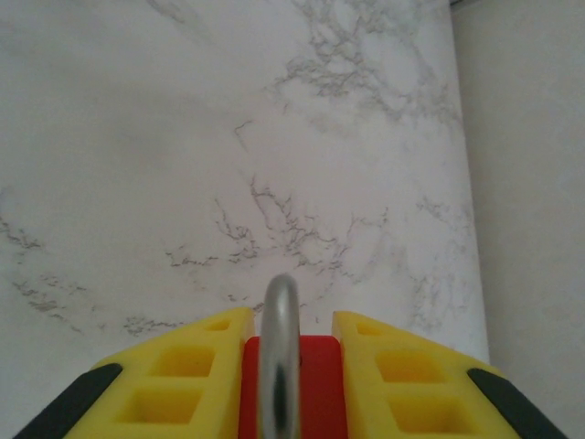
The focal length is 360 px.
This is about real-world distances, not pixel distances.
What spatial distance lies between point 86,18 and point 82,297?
0.096m

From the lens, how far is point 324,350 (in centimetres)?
7.6

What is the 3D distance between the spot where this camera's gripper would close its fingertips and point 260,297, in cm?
8.1

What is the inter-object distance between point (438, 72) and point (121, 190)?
421 mm

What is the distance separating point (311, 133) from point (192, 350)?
17.0cm

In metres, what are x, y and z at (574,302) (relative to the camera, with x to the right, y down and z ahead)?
(0.370, 0.110, 0.462)

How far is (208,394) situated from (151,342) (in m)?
0.023

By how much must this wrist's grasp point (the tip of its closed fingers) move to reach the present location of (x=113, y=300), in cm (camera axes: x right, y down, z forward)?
(-6.2, -0.1, 2.7)

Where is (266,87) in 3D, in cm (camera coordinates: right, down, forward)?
(-1.3, -7.0, 19.2)

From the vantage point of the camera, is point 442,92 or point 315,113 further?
point 442,92

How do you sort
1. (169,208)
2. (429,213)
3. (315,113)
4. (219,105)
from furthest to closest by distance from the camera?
1. (429,213)
2. (315,113)
3. (219,105)
4. (169,208)

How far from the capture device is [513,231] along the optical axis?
19.79 inches

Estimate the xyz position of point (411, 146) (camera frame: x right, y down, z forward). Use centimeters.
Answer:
(11.5, -6.8, 34.1)

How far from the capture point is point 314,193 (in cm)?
21.6

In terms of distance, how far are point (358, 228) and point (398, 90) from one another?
0.160 m

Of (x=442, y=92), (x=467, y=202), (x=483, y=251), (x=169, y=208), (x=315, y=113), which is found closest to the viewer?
(x=169, y=208)

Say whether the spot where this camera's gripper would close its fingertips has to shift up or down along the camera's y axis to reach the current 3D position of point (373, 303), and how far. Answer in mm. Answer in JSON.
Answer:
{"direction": "down", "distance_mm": 31}

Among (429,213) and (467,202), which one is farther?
(467,202)

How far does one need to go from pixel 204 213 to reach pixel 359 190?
0.136m

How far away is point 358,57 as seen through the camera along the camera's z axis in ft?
0.907

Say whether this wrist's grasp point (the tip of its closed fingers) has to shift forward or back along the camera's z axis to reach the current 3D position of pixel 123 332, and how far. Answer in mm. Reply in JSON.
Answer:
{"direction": "forward", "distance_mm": 28}

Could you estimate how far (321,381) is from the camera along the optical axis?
72 millimetres

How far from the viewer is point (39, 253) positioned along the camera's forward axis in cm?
10.7

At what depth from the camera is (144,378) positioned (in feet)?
0.203

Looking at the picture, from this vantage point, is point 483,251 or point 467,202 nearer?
point 467,202

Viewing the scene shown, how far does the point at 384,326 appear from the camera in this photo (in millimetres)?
81

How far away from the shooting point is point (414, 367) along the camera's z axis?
0.072 metres
